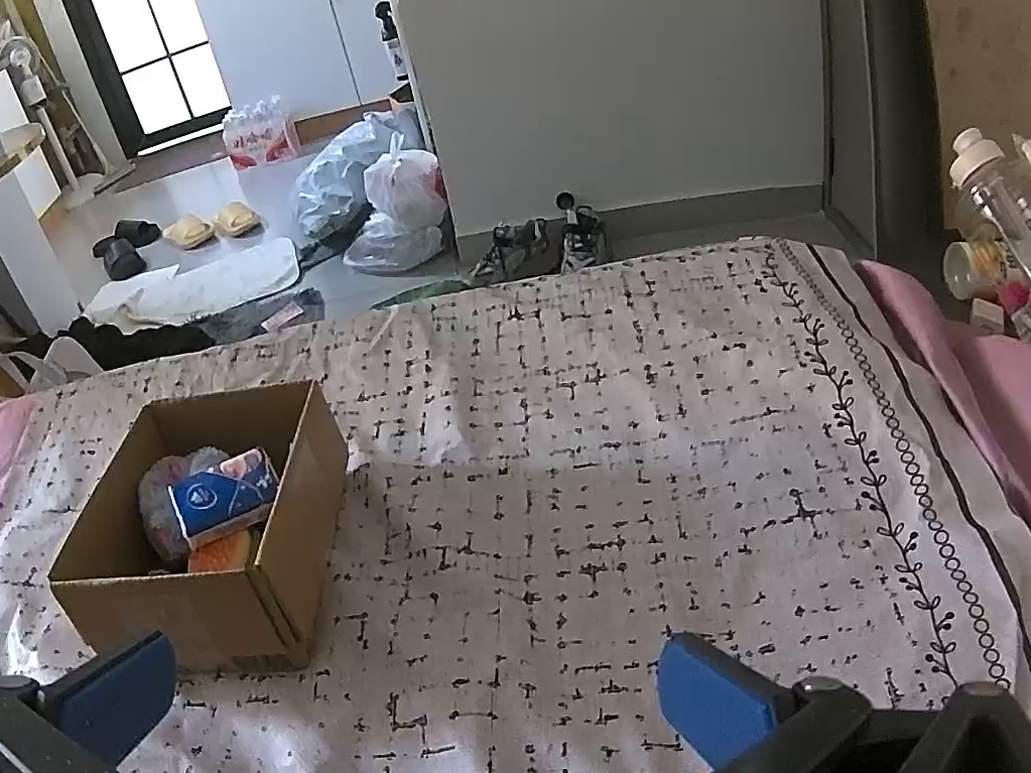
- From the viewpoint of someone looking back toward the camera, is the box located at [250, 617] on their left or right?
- right
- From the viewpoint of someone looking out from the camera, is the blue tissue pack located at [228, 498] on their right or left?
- left
